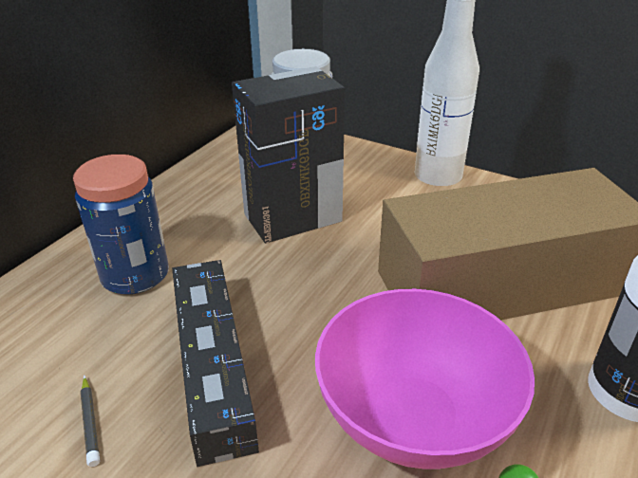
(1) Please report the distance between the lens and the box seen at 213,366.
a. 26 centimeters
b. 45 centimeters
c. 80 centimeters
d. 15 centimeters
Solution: b
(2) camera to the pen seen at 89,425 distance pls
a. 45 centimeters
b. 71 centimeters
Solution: a
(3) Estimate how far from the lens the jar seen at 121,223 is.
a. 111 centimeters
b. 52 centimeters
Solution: b
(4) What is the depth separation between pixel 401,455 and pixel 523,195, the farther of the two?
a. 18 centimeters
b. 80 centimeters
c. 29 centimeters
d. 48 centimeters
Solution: a
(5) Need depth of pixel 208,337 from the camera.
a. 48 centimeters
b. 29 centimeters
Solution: a
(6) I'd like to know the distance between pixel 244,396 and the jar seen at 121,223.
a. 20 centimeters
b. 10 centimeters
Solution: a
